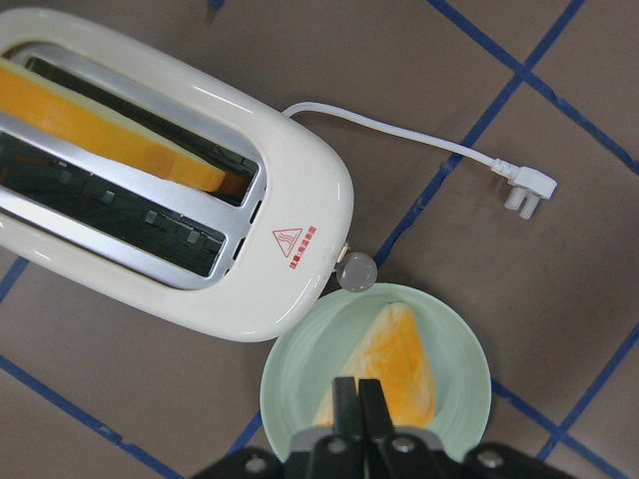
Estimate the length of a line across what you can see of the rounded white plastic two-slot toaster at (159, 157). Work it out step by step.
Physical size ≈ 12.7 cm
Opposite edges: (100, 292), (198, 71)
Size in pixels = √((198 − 100)² + (292 − 71)²) = 242 px
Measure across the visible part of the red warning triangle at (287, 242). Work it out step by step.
Physical size ≈ 1.4 cm
Opposite edges: (287, 230), (287, 256)
Size in pixels = 256 − 230 = 26 px
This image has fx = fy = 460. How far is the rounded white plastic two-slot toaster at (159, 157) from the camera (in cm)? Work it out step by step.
Depth = focal length × physical size ÷ size in pixels = 460 × 12.7 ÷ 242 = 24.1 cm
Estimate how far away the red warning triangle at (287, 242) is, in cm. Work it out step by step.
Depth = focal length × physical size ÷ size in pixels = 460 × 1.4 ÷ 26 = 24.8 cm
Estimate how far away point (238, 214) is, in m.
0.248
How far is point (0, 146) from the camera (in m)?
0.239
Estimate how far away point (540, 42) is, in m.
0.403
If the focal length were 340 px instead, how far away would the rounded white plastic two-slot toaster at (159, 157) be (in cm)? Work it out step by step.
Depth = focal length × physical size ÷ size in pixels = 340 × 12.7 ÷ 242 = 17.8 cm
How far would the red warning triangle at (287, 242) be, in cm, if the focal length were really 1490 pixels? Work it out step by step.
Depth = focal length × physical size ÷ size in pixels = 1490 × 1.4 ÷ 26 = 80.2 cm
